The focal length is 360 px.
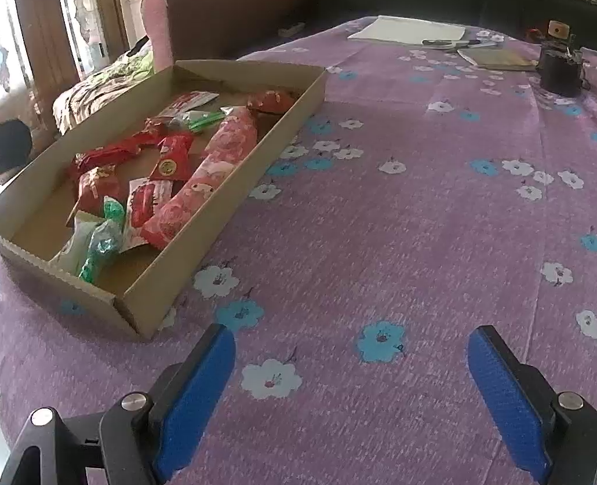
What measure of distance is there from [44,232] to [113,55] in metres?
3.400

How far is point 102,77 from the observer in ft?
6.631

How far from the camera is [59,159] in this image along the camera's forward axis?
0.914 feet

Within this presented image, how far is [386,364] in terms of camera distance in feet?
0.492

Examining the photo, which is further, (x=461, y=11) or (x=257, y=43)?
(x=257, y=43)

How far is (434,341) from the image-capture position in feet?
0.505

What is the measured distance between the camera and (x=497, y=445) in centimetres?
11.3

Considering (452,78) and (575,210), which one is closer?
(575,210)

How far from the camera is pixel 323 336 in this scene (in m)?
0.164

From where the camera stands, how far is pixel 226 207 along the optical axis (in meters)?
0.216

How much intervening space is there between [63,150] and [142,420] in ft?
1.023

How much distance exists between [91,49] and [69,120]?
1.053m

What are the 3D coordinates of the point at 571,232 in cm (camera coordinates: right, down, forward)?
(18.1, -0.5, 18.7)

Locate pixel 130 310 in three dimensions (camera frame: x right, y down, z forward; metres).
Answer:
(-0.079, 0.031, 0.152)

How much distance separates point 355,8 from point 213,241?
64.85 inches

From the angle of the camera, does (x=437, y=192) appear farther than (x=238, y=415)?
Yes

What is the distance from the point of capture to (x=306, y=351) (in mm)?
160

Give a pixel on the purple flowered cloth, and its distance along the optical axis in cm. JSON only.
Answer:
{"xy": [427, 211], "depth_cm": 21.9}
